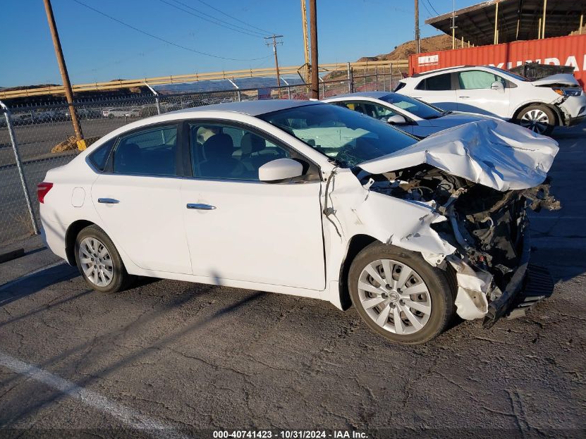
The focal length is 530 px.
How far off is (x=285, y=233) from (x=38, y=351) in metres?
2.23

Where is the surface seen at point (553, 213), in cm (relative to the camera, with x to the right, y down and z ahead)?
(312, -7, 632)

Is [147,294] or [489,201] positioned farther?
[147,294]

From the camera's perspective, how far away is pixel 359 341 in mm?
3836

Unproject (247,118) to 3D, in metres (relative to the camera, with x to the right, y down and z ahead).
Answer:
(-0.37, -0.82, 4.28)

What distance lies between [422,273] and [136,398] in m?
2.02

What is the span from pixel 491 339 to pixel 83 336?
324cm

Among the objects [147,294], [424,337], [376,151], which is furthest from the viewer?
[147,294]

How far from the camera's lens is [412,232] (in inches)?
130

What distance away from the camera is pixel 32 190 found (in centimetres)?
1132

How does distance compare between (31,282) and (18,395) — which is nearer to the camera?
(18,395)

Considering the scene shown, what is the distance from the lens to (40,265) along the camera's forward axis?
6.54 meters

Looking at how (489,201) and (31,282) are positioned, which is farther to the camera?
(31,282)

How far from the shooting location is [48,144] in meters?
18.9

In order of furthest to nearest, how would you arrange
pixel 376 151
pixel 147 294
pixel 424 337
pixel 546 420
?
pixel 147 294, pixel 376 151, pixel 424 337, pixel 546 420

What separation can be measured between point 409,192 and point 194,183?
1797mm

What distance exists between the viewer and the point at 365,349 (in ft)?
12.2

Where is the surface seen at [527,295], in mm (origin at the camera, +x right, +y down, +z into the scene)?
(1652, 536, 3710)

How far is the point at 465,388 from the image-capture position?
10.3 ft

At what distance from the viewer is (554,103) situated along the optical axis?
11735 millimetres

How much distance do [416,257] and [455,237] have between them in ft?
0.93

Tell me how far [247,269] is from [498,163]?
81.6 inches

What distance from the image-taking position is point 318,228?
3.79 m
